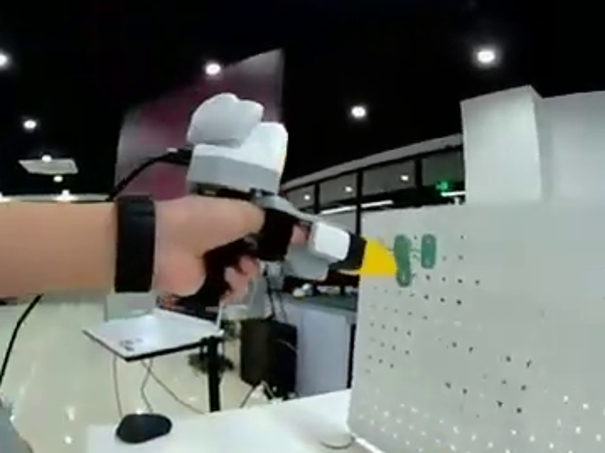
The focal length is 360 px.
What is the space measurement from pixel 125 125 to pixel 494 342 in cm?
110.9

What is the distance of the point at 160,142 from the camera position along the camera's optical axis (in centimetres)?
89.6

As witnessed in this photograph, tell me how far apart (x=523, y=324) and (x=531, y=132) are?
262.0cm

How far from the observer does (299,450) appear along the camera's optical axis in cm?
47.2

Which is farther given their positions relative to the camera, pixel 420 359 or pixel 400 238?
pixel 400 238

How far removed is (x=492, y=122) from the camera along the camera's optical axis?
256.5 centimetres

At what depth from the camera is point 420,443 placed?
397mm

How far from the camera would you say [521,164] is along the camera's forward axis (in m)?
2.334

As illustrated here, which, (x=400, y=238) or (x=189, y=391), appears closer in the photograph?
(x=400, y=238)

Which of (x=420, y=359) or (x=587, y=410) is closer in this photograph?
(x=587, y=410)

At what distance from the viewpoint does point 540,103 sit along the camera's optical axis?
7.658 feet

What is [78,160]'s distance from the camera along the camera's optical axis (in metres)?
4.806

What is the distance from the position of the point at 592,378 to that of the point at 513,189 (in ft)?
8.414

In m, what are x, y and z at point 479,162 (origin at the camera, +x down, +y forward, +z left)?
(-0.591, 2.663, -1.435)

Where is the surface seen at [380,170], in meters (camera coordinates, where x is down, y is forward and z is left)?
(-0.777, 4.724, -1.035)

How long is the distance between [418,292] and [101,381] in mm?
3116

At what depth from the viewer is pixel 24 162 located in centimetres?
429.7
